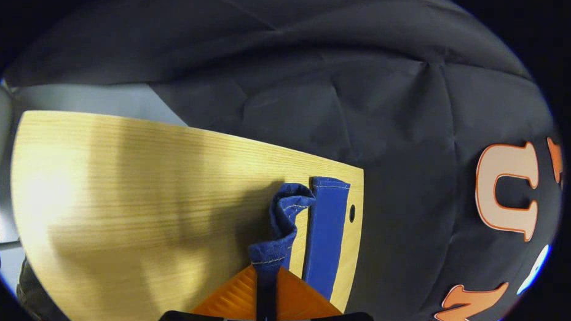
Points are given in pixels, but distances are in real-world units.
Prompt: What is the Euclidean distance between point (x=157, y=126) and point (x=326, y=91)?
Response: 0.649 m

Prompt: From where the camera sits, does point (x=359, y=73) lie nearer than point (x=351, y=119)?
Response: Yes

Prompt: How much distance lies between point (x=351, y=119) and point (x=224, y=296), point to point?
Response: 0.740 m

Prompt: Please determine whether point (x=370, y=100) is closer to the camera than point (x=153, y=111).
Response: Yes

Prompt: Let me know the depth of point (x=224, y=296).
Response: 0.080 m

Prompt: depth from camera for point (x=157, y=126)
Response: 0.127 m

